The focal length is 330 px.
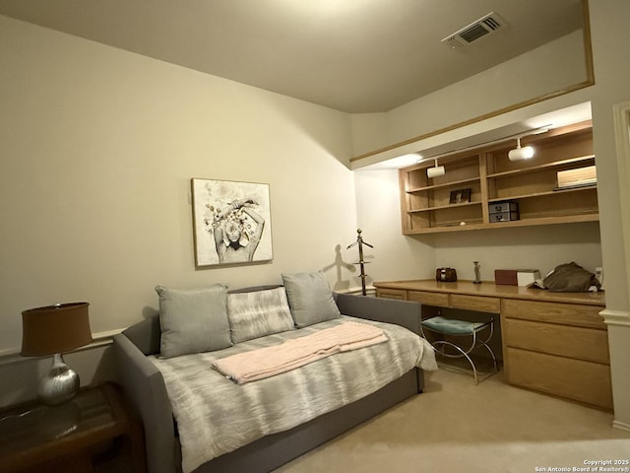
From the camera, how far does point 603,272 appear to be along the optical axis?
207 cm

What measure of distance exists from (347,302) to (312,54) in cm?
219

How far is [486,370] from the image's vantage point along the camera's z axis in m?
3.06

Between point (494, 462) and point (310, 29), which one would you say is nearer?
point (494, 462)

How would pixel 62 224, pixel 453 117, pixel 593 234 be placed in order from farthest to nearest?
pixel 453 117 → pixel 593 234 → pixel 62 224

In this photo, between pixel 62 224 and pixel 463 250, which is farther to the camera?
pixel 463 250

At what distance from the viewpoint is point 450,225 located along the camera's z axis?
3.72m

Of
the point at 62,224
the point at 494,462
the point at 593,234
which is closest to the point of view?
the point at 494,462

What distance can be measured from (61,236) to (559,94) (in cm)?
342

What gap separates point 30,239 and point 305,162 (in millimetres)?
2302

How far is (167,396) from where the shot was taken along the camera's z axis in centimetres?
151

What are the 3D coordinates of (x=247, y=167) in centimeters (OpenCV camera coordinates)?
(-61, -63, 303)

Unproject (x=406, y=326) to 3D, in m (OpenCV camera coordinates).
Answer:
(0.74, 0.74, 2.72)

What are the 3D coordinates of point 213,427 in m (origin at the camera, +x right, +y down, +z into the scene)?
(-0.47, 0.89, 1.55)

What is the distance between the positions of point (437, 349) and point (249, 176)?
2697 millimetres

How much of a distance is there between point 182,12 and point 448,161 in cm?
273

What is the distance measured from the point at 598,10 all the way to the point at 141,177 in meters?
3.18

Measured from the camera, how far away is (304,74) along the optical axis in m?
2.96

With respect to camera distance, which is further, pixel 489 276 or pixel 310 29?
pixel 489 276

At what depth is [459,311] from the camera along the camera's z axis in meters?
3.64

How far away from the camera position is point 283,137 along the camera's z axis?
3293 millimetres

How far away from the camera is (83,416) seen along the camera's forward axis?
172cm

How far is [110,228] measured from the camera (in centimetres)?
233
